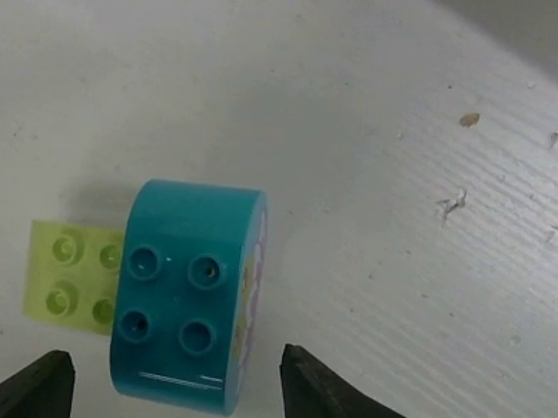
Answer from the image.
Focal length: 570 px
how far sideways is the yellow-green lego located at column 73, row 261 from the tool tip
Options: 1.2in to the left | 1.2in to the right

1.2in to the left

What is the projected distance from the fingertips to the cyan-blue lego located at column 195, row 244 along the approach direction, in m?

0.018m

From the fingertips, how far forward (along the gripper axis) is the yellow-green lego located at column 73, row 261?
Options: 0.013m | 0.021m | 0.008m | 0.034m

0.034m

